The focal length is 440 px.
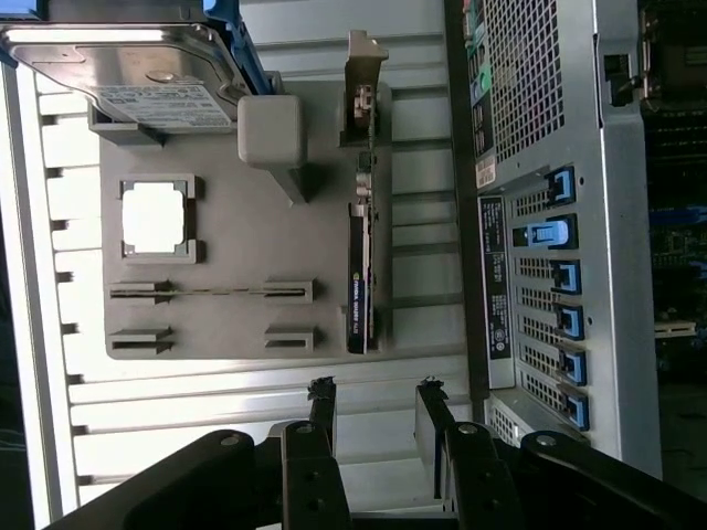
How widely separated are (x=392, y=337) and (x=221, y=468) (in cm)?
25.2

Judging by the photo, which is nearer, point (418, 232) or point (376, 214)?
point (376, 214)

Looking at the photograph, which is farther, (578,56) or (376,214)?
(376,214)

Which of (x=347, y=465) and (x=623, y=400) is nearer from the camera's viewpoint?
(x=623, y=400)

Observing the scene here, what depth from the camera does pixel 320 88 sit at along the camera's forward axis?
0.324 metres

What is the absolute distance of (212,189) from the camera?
1.066ft

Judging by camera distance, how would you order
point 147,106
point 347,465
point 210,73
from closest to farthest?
point 210,73
point 147,106
point 347,465

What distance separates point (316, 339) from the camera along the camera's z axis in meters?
0.329

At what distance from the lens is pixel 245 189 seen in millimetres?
326

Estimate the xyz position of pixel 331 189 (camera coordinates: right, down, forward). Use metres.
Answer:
(-0.015, -0.061, 0.326)

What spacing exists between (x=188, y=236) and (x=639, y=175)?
0.275 metres

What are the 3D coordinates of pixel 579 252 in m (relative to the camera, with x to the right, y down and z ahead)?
(0.098, -0.008, 0.187)

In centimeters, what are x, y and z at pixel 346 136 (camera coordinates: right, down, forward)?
(-0.4, -9.4, 30.6)

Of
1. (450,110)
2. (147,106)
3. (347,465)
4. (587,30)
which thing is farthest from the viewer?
(347,465)

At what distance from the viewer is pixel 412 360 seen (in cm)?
33.8

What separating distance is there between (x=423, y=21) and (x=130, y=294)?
29.4 cm

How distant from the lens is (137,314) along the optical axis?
325 mm

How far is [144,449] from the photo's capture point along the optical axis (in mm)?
339

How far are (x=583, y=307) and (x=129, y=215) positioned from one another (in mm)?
291

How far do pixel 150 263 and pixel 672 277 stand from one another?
383mm

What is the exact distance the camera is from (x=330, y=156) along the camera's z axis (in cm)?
32.5

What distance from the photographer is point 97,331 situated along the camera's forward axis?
334 mm

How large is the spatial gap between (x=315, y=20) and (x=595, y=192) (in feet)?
0.836
